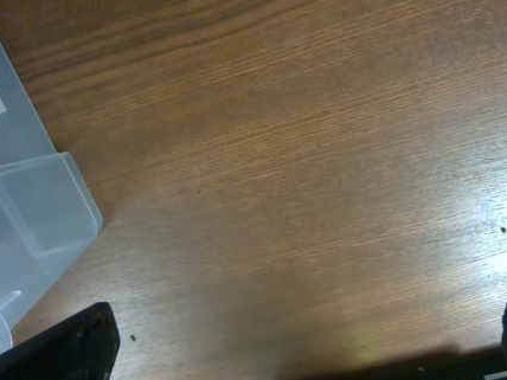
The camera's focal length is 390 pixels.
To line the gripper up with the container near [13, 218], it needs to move 23 cm to the left.
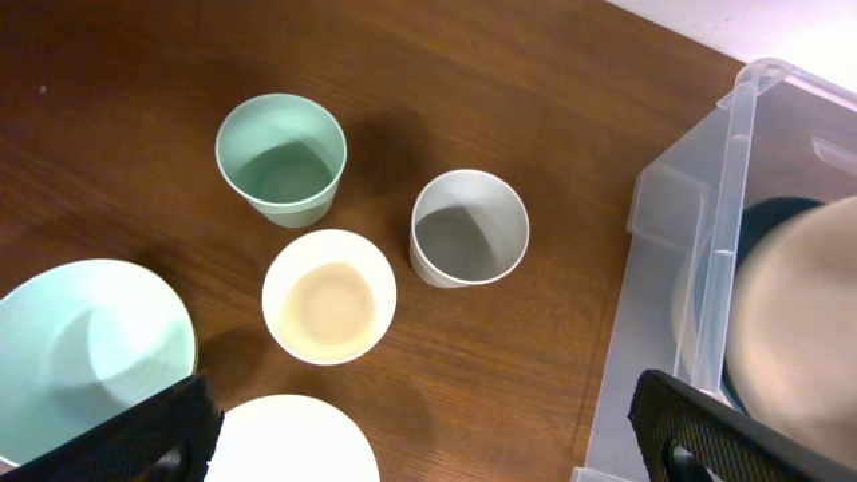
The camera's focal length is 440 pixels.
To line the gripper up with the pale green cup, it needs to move 11 cm to the left.
